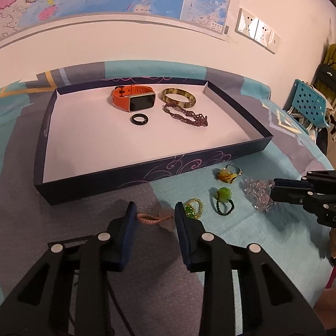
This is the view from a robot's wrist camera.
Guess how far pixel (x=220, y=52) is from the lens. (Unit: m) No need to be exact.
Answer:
0.34 m.
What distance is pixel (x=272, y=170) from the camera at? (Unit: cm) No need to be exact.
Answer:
20 cm.
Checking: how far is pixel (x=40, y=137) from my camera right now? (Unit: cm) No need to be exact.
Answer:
12 cm.
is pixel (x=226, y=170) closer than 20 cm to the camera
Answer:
Yep.
